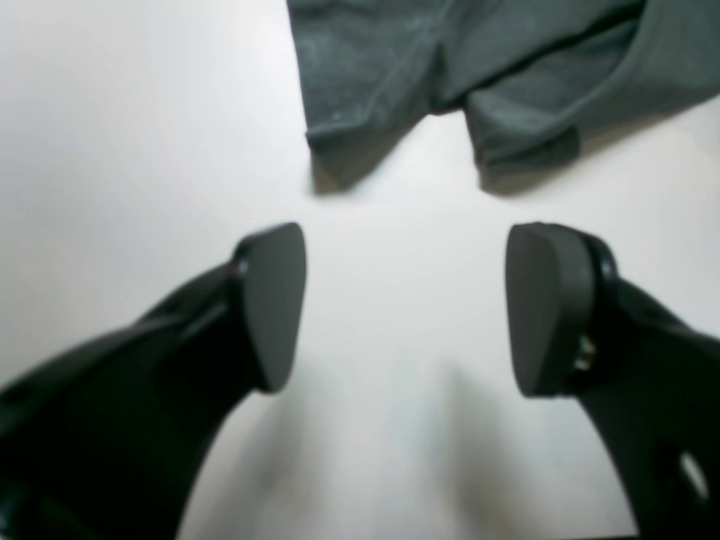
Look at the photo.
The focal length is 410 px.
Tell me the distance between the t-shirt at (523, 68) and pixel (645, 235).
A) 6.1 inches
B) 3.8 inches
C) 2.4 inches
B)
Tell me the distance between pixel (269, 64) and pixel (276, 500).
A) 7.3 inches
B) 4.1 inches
A)
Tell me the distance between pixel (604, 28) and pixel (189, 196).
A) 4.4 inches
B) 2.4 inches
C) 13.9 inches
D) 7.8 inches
D)
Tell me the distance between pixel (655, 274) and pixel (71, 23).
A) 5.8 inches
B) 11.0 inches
B)
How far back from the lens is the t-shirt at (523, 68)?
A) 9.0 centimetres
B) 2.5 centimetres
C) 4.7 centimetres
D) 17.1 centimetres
D)
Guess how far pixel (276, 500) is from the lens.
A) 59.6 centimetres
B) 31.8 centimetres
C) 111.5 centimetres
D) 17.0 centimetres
D)
